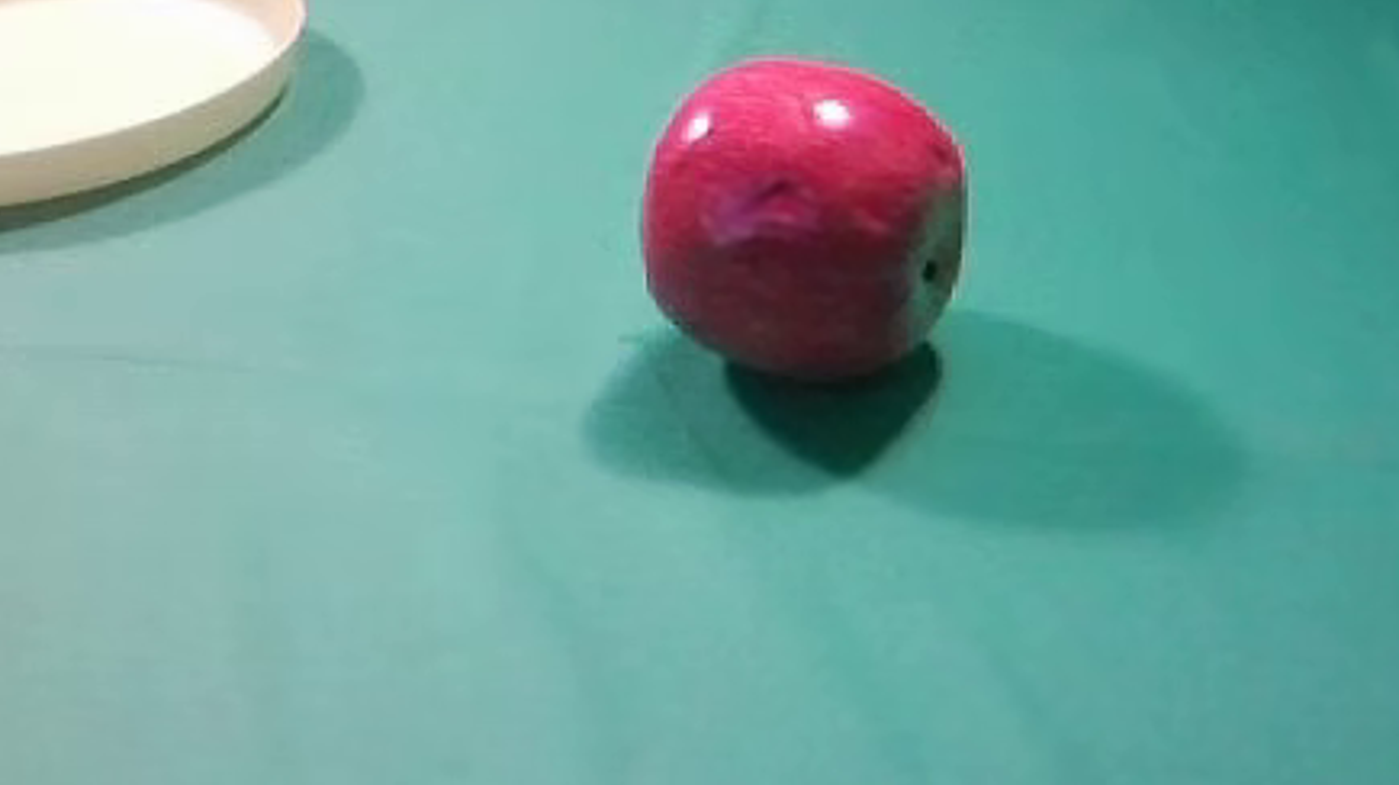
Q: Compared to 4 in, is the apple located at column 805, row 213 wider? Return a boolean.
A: False
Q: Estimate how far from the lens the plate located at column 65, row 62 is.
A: 21.6 in.
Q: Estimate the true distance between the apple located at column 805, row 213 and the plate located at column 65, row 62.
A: 13.1 in.
